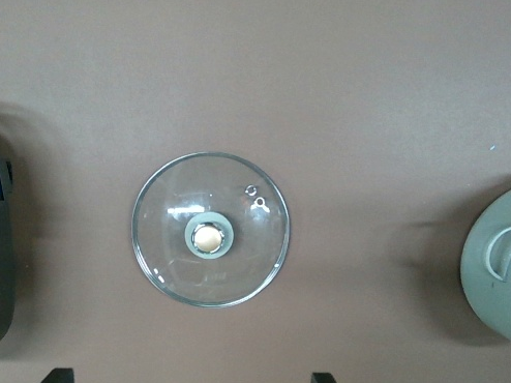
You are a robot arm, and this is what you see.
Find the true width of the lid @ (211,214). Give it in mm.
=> 239 mm.
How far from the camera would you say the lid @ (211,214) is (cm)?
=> 57.7 cm.
